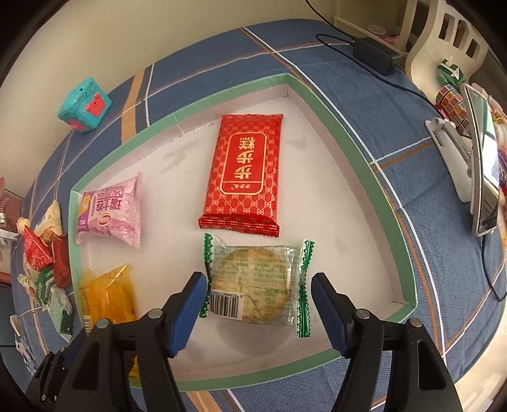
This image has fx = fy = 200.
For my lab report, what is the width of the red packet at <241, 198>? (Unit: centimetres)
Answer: Best guess: 5.3 cm.
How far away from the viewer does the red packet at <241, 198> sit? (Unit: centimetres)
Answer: Its depth is about 14.0 cm.
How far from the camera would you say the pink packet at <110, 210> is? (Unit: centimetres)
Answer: Roughly 13.2 cm.
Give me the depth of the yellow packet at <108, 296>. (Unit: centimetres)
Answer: About 11.4 cm.
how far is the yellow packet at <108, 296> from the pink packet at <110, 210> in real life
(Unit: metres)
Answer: 0.072 m
